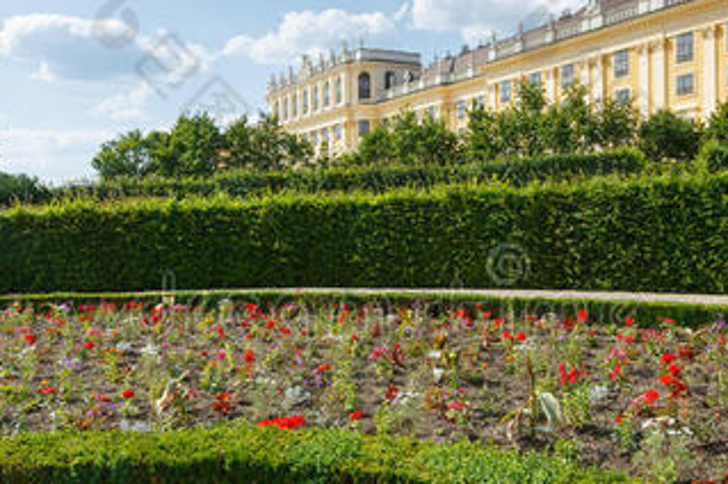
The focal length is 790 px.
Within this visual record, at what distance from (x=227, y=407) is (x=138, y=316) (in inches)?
182

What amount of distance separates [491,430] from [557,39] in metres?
52.0

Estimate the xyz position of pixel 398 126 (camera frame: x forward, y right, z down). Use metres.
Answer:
(49.47, 2.18, -7.11)

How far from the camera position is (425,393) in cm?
625

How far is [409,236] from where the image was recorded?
633 inches

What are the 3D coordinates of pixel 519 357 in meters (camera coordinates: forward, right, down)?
(7.19, 1.44, 1.07)

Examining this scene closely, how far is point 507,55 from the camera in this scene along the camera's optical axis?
190ft

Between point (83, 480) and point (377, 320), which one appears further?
point (377, 320)

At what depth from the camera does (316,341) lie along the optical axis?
8479 millimetres

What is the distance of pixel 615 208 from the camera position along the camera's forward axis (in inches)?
563

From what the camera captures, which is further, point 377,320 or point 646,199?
point 646,199

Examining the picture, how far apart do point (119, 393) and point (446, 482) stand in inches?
141

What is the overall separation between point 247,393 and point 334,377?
2.60ft

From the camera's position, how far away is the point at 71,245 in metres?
17.3

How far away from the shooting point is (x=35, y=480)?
4.56 meters

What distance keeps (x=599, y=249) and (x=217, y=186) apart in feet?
67.1

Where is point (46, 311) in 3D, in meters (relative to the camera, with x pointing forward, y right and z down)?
(12.65, -5.01, 1.12)

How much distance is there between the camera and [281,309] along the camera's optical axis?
11.4 meters

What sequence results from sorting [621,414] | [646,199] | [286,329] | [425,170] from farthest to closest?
[425,170] > [646,199] > [286,329] > [621,414]

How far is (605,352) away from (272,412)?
140 inches

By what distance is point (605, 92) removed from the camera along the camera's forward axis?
49801 mm

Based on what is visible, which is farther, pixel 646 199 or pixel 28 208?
pixel 28 208

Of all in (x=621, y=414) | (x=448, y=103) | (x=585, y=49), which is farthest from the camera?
(x=448, y=103)
